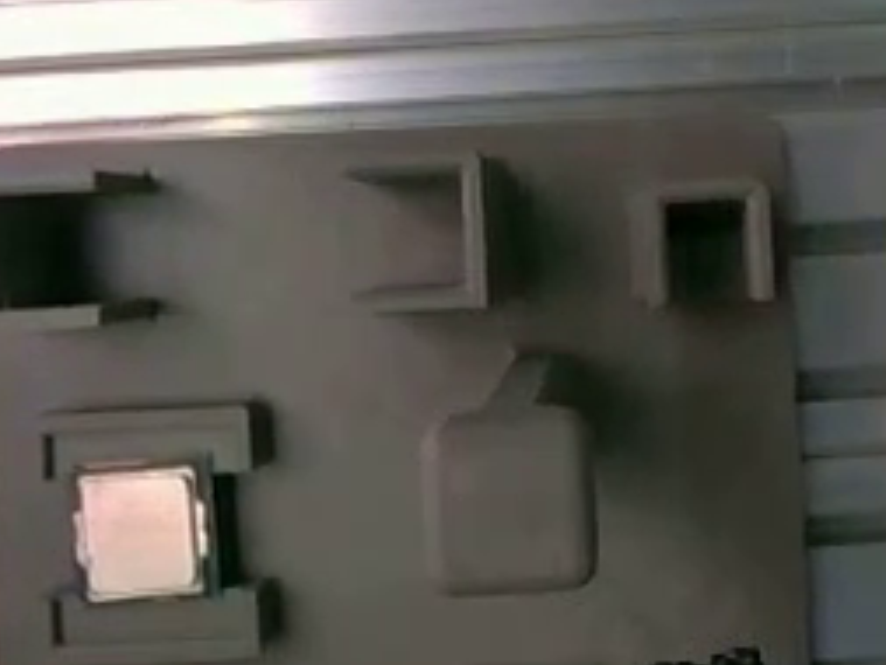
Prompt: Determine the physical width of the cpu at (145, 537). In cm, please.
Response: Maybe 3.4 centimeters.

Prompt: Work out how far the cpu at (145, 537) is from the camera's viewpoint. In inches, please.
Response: Around 14.1 inches.

